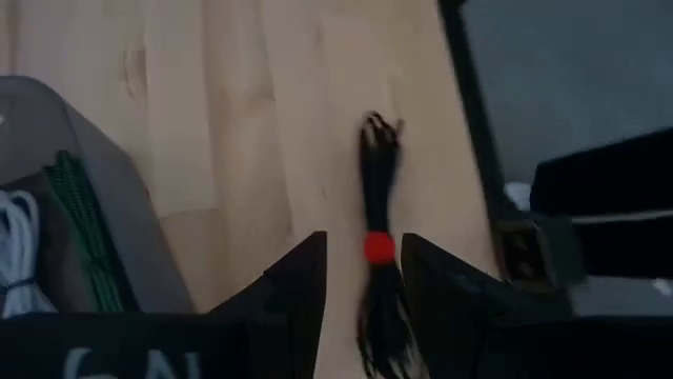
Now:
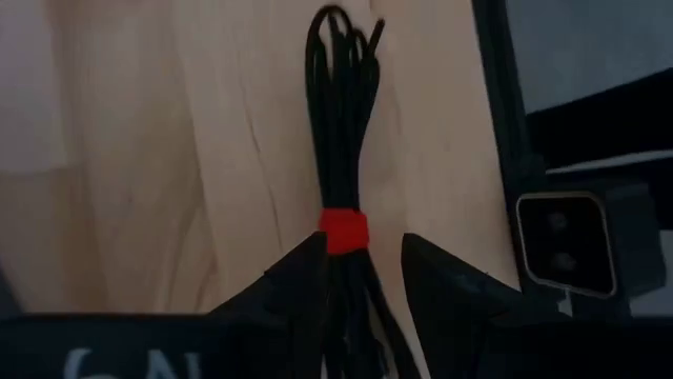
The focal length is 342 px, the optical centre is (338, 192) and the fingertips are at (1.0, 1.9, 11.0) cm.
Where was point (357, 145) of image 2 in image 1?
[389, 194]
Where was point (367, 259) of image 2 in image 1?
[397, 272]
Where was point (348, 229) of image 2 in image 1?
[381, 245]
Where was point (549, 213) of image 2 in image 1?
[515, 237]
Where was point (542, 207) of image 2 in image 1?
[511, 232]
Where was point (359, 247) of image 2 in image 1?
[389, 260]
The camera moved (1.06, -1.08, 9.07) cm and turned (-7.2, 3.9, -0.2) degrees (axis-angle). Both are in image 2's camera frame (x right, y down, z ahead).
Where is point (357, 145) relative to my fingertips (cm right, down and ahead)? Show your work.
In image 1: (389, 194)
Lens distortion: small
Without the rotation = (389, 194) rotated by (7.2, -3.9, 0.2) degrees = (366, 151)
Shift in x = 366 - 357 = 9 px, too small to triangulate
Depth: about 15.0 cm
Right of the camera = (x - centre x) * depth / focal length = (357 - 338) * 15.0 / 342 = 0.8 cm
Down from the camera = (y - centre y) * depth / focal length = (145 - 192) * 15.0 / 342 = -2.1 cm
Offset = (right, down, depth) - fingertips = (0.8, -2.1, 15.0) - (1.0, 1.9, 11.0) = (-0.2, -4.0, 4.0) cm
Between the fingers? no
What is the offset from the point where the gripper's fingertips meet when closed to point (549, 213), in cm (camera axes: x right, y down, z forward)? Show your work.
In image 1: (515, 237)
Lens distortion: small
Without the rotation = (515, 237) rotated by (7.2, -3.9, 0.2) degrees = (485, 194)
Shift in x = 485 - 549 = -64 px
Pixels from centre = 485 - 338 = 147 px
Depth = (focal length * move right - pixels from centre * move ahead) / shift = (342 * 1.06 - 147 * 9.07) / (-64) = (362.52 - 1333.29) / (-64) = -970.77 / (-64) = 15.2 cm
Right of the camera = (x - centre x) * depth / focal length = (549 - 338) * 15.2 / 342 = 9.4 cm
Down from the camera = (y - centre y) * depth / focal length = (213 - 192) * 15.2 / 342 = 0.9 cm
Offset = (right, down, depth) - fingertips = (9.4, 0.9, 15.2) - (1.0, 1.9, 11.0) = (8.4, -1.0, 4.2) cm
Between the fingers? no
